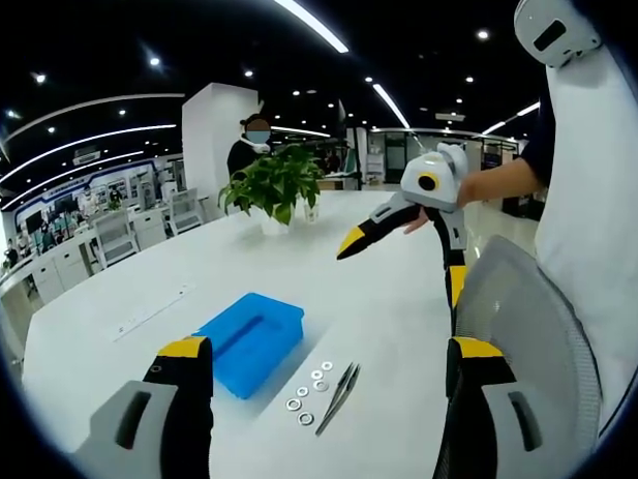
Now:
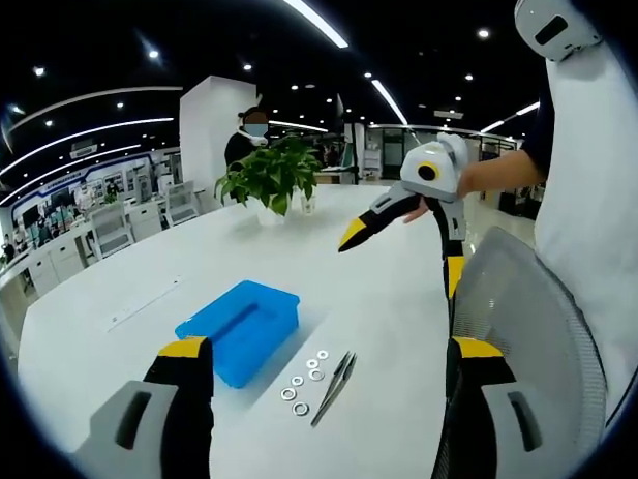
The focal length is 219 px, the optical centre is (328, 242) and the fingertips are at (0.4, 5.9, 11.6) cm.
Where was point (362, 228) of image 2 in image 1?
[360, 236]
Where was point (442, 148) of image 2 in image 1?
[441, 158]
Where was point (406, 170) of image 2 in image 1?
[407, 180]
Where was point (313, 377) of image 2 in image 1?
[318, 387]
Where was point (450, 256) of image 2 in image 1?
[452, 265]
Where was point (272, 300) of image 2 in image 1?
[277, 312]
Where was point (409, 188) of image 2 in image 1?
[409, 198]
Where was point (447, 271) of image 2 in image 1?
[449, 280]
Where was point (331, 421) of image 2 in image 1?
[335, 429]
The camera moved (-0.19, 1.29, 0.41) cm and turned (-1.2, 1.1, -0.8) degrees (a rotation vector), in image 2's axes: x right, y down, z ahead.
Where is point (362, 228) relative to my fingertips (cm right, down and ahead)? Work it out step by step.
Match in image 1: (360, 236)
Lens distortion: small
Without the rotation = (360, 236) rotated by (1.2, -1.1, 0.8) degrees = (356, 232)
Parallax in x = 356 - 362 = -6 px, too small to triangulate
Depth by eye: about 27.9 cm
Right of the camera = (x - centre x) * depth / focal length = (362 - 328) * 27.9 / 219 = 4.3 cm
Down from the camera = (y - centre y) * depth / focal length = (228 - 242) * 27.9 / 219 = -1.8 cm
Offset = (right, down, depth) - fingertips = (4.3, -1.8, 27.9) - (0.4, 5.9, 11.6) = (3.9, -7.7, 16.3) cm
Between the fingers? no
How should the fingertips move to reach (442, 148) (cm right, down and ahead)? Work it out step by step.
Match in image 1: (441, 158)
Lens distortion: too large to triangulate
Depth by eye: about 22.3 cm
Right of the camera: about 13.9 cm
Down from the camera: about -11.5 cm
Offset = (right, down, depth) - fingertips = (13.9, -11.5, 22.3) - (0.4, 5.9, 11.6) = (13.5, -17.4, 10.7) cm
Between the fingers? no
